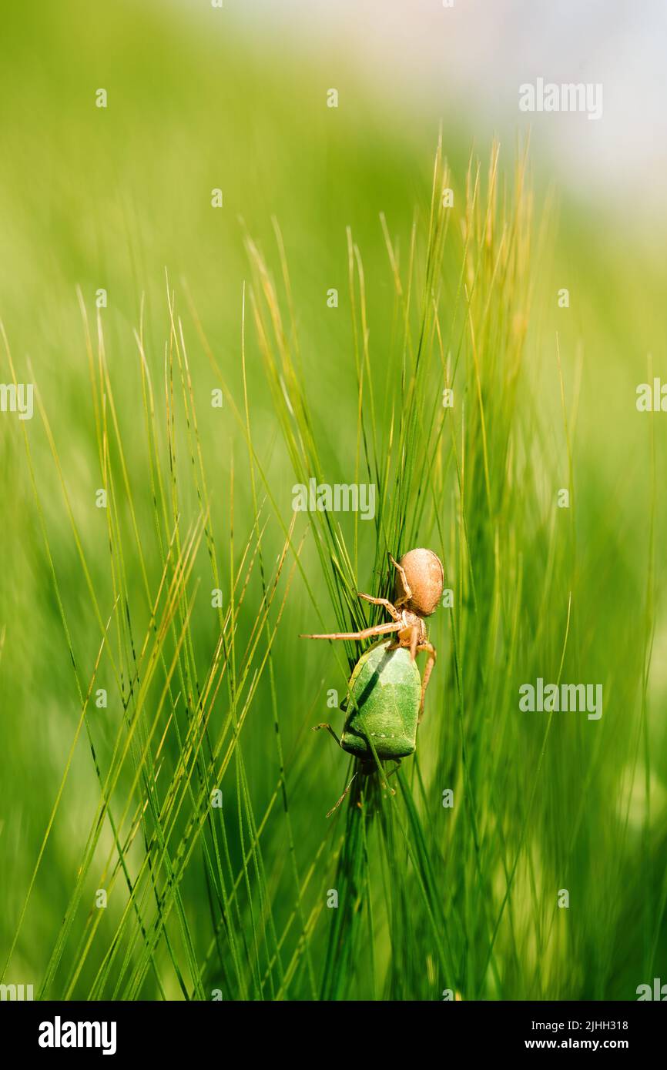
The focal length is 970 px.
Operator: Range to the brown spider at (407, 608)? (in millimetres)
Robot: Around 94mm.
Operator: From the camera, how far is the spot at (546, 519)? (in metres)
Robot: That's 0.113m.
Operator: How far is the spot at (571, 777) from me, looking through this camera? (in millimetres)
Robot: 106mm from the camera.
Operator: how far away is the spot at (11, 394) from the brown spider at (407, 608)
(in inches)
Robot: roughly 2.4in
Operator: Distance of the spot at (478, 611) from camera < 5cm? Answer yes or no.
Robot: no
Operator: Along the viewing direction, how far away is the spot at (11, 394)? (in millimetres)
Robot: Close to 123mm.
